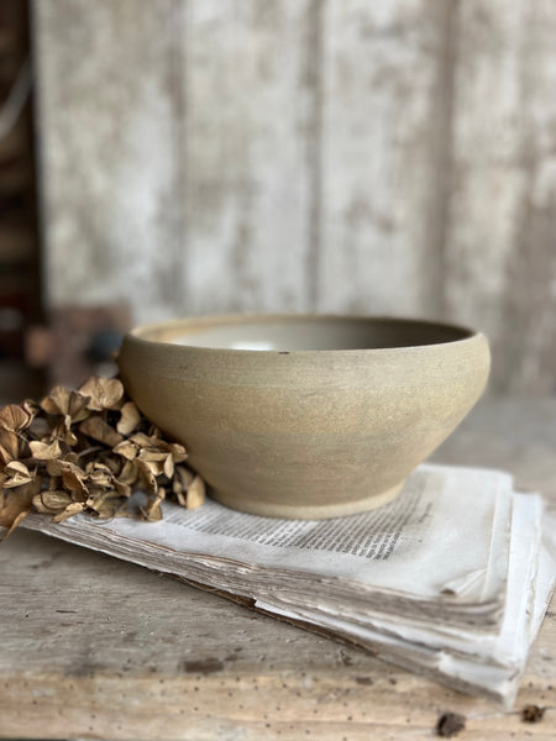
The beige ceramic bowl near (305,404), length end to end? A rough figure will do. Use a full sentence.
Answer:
The object referred to as the beige ceramic bowl near (305,404) is roughly 20 cm long.
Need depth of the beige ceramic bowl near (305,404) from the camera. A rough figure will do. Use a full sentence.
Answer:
The depth at the beige ceramic bowl near (305,404) is 60 cm.
